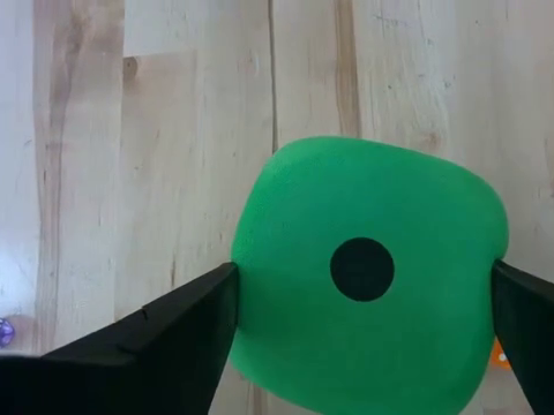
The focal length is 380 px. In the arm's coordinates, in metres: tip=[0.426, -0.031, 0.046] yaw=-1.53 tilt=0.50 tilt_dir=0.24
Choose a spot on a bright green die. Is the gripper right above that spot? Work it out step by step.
Bright green die: at (369, 243)
Spot straight below the gripper: (365, 275)
Gap right in the picture: about 0.001 m
Gap up in the picture: about 0.008 m
Picture right, in the arm's axes = (cos(yaw), sin(yaw)) = (cos(-1.53), sin(-1.53)) = (0.041, -0.999)
Picture up, in the arm's axes = (-sin(yaw), cos(yaw)) = (0.999, 0.041)
Move = gap right * picture right + gap up * picture up = 0.001 * (0.041, -0.999) + 0.008 * (0.999, 0.041) = (0.008, -0.001) m
New position = tip + move = (0.426, -0.031) + (0.008, -0.001) = (0.434, -0.032) m
Length of the move = sqrt(0.008^2 + (-0.001)^2) = 0.008 m
Lined up (within 0.02 m)? 0.008 < 0.02, so yes
